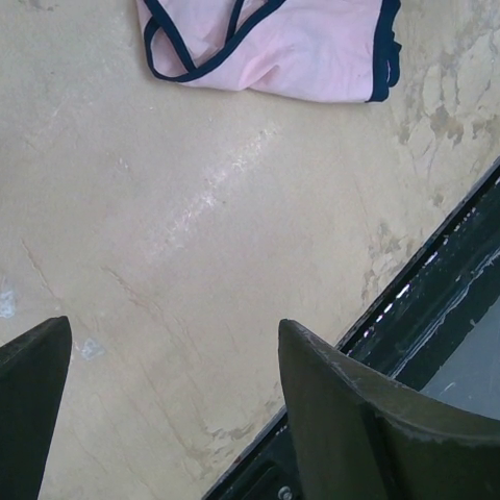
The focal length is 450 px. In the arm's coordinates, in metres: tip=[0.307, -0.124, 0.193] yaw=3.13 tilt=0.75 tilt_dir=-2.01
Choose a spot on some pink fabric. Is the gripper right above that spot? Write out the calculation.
Pink fabric: pixel (301, 57)
Where the gripper would land: (91, 244)
Gap right in the picture ≈ 0.151 m
Gap up in the picture ≈ 0.134 m
Picture right, in the arm's axes = (cos(yaw), sin(yaw)) = (cos(3.13), sin(3.13)) = (-1.000, 0.012)
Picture up, in the arm's axes = (-sin(yaw), cos(yaw)) = (-0.012, -1.000)
Move = gap right × picture right + gap up × picture up = 0.151 × (-1.000, 0.012) + 0.134 × (-0.012, -1.000) = (-0.153, -0.132) m
Target = tip + move = (0.307, -0.124) + (-0.153, -0.132) = (0.154, -0.256) m
Length of the move = √((-0.153)² + (-0.132)²) = 0.202 m
Lined up (within 0.02 m)? 0.202 ≥ 0.02, so no
